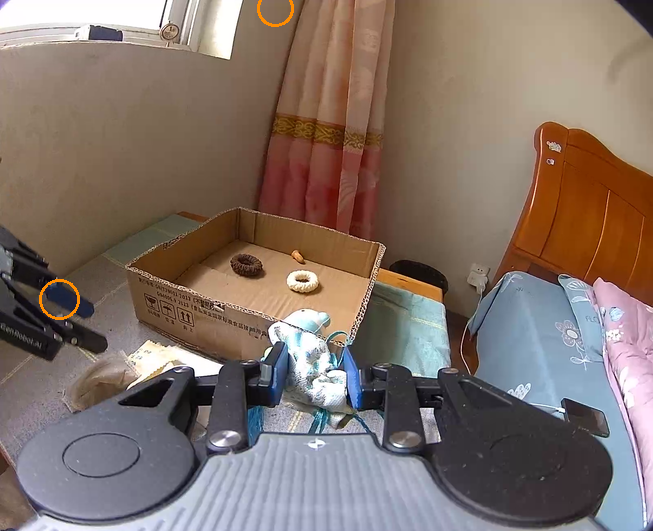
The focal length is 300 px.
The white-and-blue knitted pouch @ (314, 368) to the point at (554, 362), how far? The actual distance between the white-and-blue knitted pouch @ (314, 368) and the point at (554, 362) is close to 73.6 cm.
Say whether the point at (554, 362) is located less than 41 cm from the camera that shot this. No
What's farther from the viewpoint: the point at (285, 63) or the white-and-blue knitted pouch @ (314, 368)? Between the white-and-blue knitted pouch @ (314, 368) and the point at (285, 63), the one that lies farther from the camera is the point at (285, 63).
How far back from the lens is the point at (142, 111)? In this image, the depth of the point at (142, 111) is roughly 40.9 cm.
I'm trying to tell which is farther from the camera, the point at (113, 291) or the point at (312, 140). Of the point at (113, 291) and the point at (312, 140), the more remote from the camera is the point at (312, 140).
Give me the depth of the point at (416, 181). Measured from the camera, the point at (416, 181) is 114.7 cm away.
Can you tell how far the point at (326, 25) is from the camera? The point at (326, 25) sits 66.2 cm from the camera.
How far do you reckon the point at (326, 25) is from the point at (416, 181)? The point at (416, 181) lies at a distance from the point at (326, 25) of about 70.8 cm.
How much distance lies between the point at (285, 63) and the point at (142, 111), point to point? A string stretched from the point at (285, 63) to the point at (142, 111) would measure 55.5 cm.
